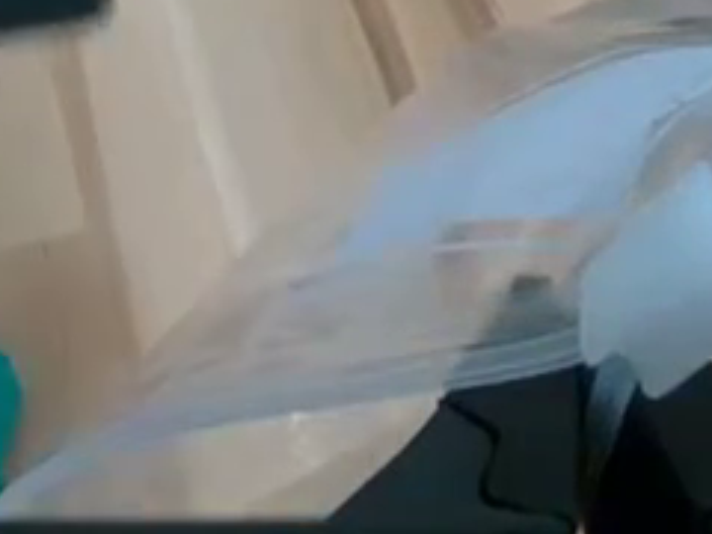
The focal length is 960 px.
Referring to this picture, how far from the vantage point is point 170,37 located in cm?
37.1

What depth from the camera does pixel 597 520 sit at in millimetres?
88

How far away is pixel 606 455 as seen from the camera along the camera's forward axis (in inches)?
3.32

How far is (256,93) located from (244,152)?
0.026 meters

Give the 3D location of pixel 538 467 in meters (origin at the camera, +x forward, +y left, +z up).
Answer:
(0.066, -0.013, -0.014)

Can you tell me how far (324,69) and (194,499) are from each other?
0.167 metres

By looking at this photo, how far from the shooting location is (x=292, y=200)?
35.9 centimetres

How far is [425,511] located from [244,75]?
326mm

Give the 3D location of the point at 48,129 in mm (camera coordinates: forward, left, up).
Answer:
(347, 106, 49)

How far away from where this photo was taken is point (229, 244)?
34.9cm

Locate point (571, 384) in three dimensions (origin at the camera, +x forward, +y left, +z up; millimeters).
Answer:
(79, -18, -10)

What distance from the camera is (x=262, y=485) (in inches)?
12.81

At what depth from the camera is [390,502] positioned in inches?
2.46

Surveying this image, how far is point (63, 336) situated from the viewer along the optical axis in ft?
1.067

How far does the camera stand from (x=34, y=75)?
352 mm

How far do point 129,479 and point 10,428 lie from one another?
0.129ft
